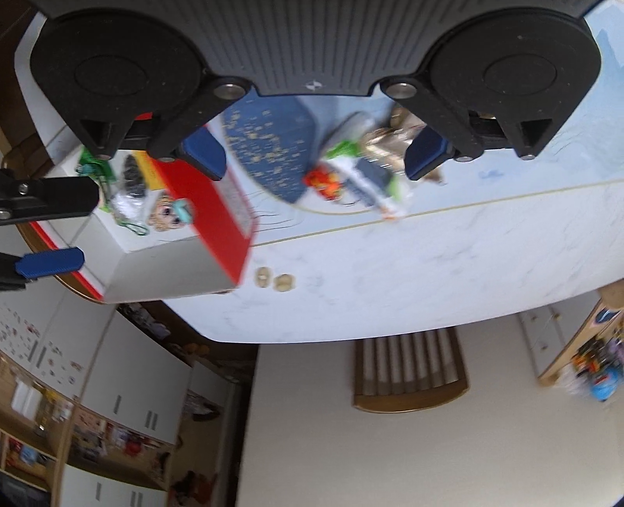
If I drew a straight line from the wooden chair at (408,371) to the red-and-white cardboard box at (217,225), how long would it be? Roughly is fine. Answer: about 1.04 metres
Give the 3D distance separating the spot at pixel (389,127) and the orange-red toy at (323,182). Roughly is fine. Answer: about 0.09 metres
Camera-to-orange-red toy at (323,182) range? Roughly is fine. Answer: about 0.30 metres
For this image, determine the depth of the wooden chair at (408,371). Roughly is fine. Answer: about 1.05 metres
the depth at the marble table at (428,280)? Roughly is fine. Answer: about 0.44 metres
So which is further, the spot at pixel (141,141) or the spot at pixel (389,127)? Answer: the spot at pixel (389,127)
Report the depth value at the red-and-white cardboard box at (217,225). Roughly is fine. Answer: about 0.28 metres
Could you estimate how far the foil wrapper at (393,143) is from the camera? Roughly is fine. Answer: about 0.25 metres
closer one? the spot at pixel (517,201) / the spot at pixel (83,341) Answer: the spot at pixel (517,201)
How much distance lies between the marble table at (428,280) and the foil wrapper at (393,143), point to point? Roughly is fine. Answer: about 0.26 metres
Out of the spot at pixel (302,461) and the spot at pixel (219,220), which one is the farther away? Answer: the spot at pixel (302,461)
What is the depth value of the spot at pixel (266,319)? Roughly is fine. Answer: about 0.55 metres
